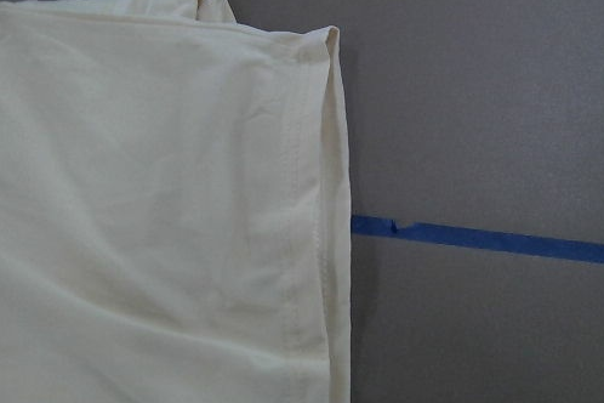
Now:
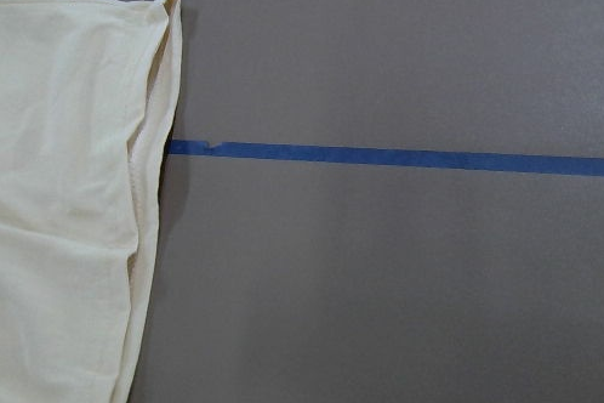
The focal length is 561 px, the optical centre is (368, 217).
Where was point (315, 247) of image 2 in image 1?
[560, 367]
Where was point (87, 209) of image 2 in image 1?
[257, 303]
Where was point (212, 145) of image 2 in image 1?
[401, 225]
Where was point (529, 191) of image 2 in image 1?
out of view
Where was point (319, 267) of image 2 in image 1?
[569, 394]
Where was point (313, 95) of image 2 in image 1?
[529, 173]
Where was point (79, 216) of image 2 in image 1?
[247, 313]
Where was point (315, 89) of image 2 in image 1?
[530, 165]
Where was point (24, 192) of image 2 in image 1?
[170, 278]
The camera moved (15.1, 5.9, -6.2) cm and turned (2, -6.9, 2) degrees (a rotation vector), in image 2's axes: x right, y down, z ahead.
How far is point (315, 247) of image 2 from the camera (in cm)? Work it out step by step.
Same point in image 1: (560, 367)
Lens distortion: small
Corrected for the turn = (560, 367) rotated by (-2, 6.9, -2) degrees = (647, 388)
Parallax in x = 647 - 315 = 332 px
Pixels from centre = 647 - 368 = 279 px
Depth = (focal length · move right - pixels from centre · move ahead) / parallax = (561 · 15.1 - 279 · (-6.2)) / 332 = (8471.1 - (-1729.8)) / 332 = 10200.9 / 332 = 30.7 cm
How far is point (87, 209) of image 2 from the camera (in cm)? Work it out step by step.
Same point in image 1: (257, 303)
Lens distortion: small
Corrected for the turn = (257, 303) rotated by (-2, 6.9, -2) degrees = (329, 324)
Parallax in x = 329 - 87 = 242 px
Pixels from centre = 329 - 368 = -39 px
Depth = (focal length · move right - pixels from centre · move ahead) / parallax = (561 · 15.1 - (-39) · (-6.2)) / 242 = (8471.1 - 241.8) / 242 = 8229.3 / 242 = 34.0 cm
